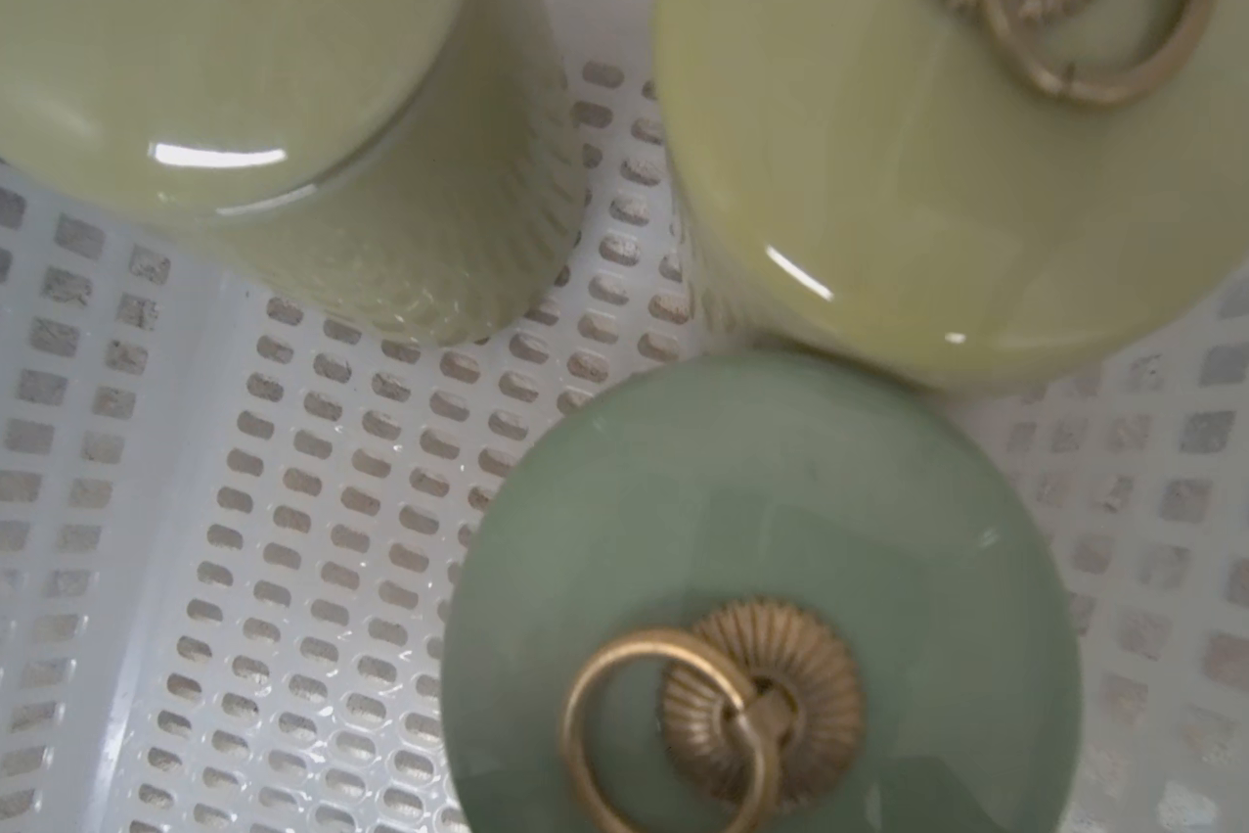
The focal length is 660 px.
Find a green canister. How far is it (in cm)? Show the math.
Pixel: (748, 508)
Edges: (456, 588), (1067, 798)
Size in pixels = √((1067 - 456)² + (798 - 588)²) = 646 px
Physical size ≈ 7.8 cm
Distance from the camera = focal length · physical size / size in pixels = 660 · 7.8 / 646 = 8.0 cm
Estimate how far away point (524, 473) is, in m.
0.085
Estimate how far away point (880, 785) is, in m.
0.077
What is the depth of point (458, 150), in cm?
9.7
